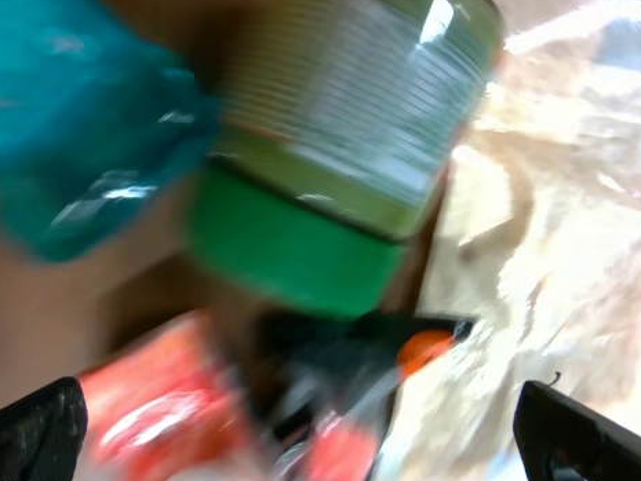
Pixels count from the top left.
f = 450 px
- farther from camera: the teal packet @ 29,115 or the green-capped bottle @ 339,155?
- The more distant is the teal packet.
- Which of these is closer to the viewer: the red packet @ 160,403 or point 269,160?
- Pretty sure it's point 269,160.
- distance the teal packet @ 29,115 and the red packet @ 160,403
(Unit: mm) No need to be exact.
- About 105 mm apart.
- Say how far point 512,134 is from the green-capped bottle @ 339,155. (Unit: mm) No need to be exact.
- 87 mm
